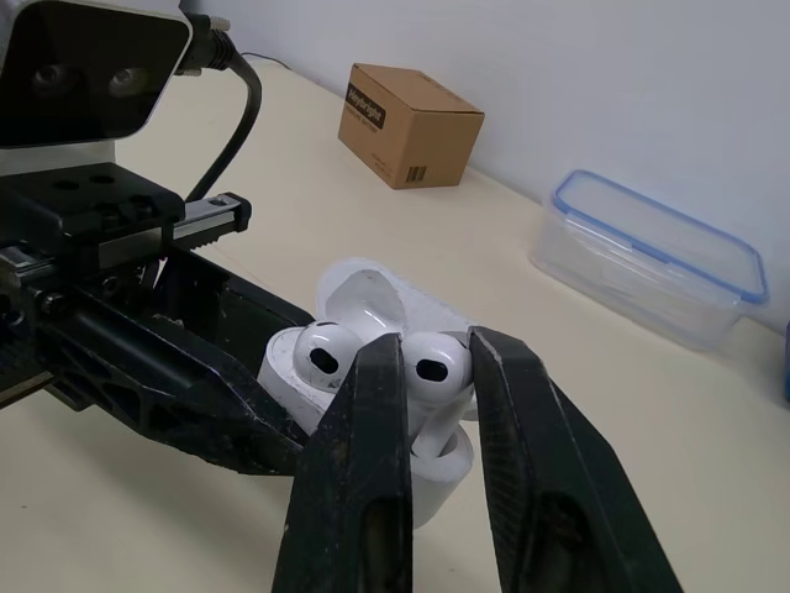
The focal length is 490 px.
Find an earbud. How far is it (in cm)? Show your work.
Position in the image: (325, 351)
Edge pixels: (307, 384), (338, 325)
Size in pixels = √((338 - 307)² + (384 - 325)²) = 67 px
Actual size ≈ 1.4 cm
Depth = focal length · actual size / size in pixels = 490 · 1.4 / 67 = 10.2 cm
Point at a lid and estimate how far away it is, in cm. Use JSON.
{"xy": [648, 222], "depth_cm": 55.7}
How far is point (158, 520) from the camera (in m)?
0.220
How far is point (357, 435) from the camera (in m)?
0.065
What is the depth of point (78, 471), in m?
0.227
